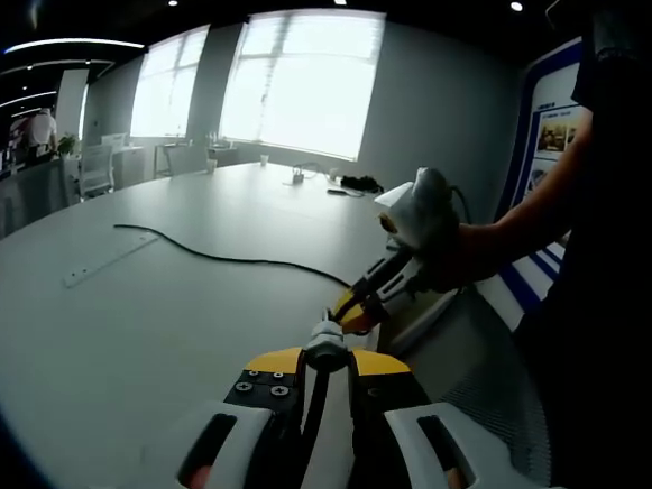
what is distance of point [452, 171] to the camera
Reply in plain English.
I'd say 2.08 meters.
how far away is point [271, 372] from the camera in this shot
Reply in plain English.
Somewhere near 0.09 meters.
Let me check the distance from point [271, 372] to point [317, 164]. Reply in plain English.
Somewhere around 2.58 meters.
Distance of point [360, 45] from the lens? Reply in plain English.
1.92 meters.
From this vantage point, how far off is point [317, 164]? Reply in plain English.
Looks like 2.49 meters.
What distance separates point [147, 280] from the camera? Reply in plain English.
Point [147, 280] sits about 0.37 meters away.
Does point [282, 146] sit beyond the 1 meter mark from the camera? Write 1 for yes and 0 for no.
1
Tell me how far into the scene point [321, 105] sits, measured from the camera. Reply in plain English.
Depth: 2.33 meters.
